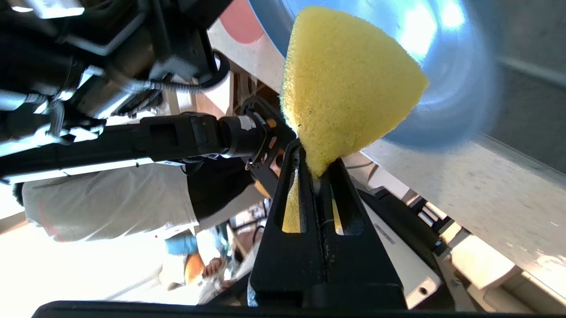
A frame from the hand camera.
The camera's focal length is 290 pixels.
The spot at <33, 158> closer than the spot at <169, 47>? (yes/no) Answer: No.
Tell me how far into the scene the spot at <112, 29> sits, measured from the camera. Answer: 21.7 centimetres, roughly.
The spot at <458, 174> closer than the spot at <93, 30>? (yes/no) Answer: No.
What is the true 3D distance from the spot at <513, 293> to the spot at <112, 29>? Answer: Approximately 149.8 centimetres.
